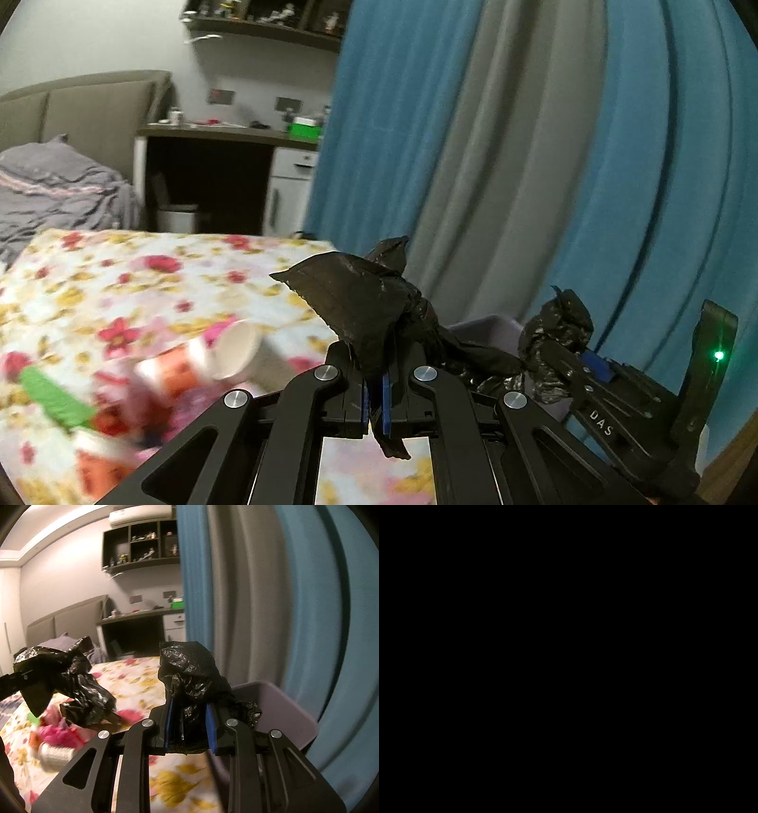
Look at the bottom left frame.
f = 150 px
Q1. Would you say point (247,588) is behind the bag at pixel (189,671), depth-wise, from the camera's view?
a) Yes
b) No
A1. a

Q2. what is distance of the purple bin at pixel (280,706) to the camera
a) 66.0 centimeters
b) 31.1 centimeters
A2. b

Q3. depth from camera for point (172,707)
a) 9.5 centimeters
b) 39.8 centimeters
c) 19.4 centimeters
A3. a

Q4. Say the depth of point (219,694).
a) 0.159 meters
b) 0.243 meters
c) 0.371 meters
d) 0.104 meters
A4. d

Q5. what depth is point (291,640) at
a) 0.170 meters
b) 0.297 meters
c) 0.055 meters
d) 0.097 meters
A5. b

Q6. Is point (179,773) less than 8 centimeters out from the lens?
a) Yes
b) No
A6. b

